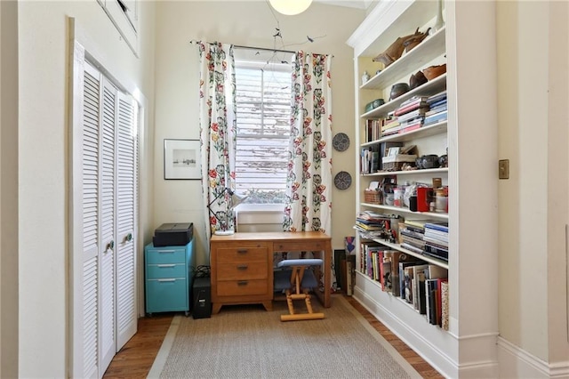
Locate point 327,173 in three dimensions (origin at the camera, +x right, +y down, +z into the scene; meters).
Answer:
(0.49, -0.19, 3.17)

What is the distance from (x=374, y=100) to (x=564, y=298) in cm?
219

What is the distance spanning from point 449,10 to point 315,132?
166cm

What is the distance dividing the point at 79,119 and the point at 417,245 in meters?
2.29

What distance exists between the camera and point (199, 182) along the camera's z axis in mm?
3020

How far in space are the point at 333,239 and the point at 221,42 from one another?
2.56 m

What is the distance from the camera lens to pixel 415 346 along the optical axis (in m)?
2.03

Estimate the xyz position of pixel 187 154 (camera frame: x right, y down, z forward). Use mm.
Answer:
(-1043, -376, 2994)

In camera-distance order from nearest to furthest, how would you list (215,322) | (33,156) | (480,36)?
(33,156)
(480,36)
(215,322)

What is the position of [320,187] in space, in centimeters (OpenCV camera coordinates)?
(41, -3, 316)

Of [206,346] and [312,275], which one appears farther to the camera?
[312,275]

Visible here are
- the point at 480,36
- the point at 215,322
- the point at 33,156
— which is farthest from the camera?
the point at 215,322

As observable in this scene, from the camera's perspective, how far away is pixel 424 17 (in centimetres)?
226

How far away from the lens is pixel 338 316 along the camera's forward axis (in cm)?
258

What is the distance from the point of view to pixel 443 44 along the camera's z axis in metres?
2.00

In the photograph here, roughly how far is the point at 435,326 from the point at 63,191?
2.29 meters

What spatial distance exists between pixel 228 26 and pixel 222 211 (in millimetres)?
2039

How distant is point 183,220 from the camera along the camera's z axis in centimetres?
300

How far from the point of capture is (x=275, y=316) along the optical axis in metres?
2.58

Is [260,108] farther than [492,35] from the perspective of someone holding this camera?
Yes

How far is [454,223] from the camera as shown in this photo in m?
1.71

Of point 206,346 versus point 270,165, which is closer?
point 206,346

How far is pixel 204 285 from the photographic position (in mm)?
2555
